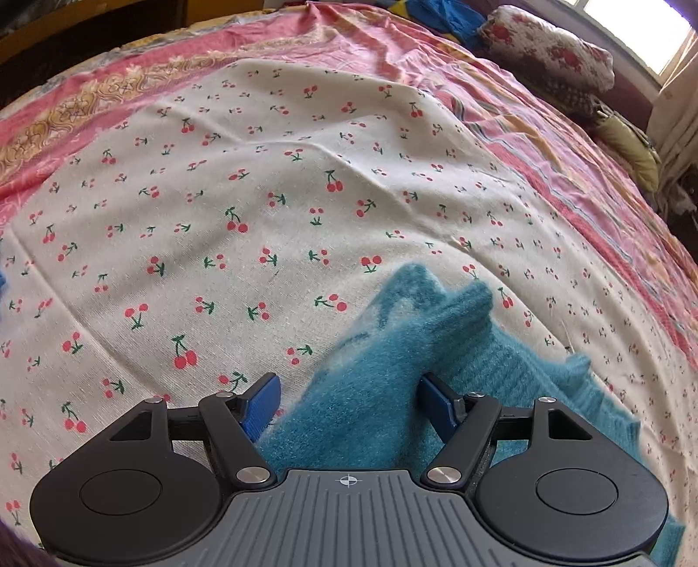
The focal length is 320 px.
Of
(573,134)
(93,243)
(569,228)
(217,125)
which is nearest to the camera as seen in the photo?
(93,243)

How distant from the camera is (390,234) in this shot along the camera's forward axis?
23.3 centimetres

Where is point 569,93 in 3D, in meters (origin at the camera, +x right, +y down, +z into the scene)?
(0.936, -0.886, 0.935)

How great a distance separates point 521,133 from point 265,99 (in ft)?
1.300

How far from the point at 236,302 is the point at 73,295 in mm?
108

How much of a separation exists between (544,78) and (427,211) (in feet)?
4.310

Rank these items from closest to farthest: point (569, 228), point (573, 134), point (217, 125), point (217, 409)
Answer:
point (217, 409)
point (217, 125)
point (569, 228)
point (573, 134)

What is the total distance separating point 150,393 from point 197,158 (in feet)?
0.597

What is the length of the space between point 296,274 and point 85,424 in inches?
5.92

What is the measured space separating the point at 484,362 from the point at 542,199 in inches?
12.36

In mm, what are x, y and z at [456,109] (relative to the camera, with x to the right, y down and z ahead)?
(150, -268, 382)

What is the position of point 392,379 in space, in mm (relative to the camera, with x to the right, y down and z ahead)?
(15, 28, 112)

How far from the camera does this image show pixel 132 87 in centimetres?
25.5

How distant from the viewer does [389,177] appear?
0.248 m

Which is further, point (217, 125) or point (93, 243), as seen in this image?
point (217, 125)

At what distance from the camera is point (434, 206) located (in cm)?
25.3

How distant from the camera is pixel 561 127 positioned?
60.7 centimetres

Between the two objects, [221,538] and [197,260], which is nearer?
[221,538]

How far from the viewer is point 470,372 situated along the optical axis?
12.9cm

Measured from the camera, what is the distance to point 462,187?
27.6cm

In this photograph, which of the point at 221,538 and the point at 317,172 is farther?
the point at 317,172

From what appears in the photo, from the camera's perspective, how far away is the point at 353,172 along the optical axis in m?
0.231

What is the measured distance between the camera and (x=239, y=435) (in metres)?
0.070
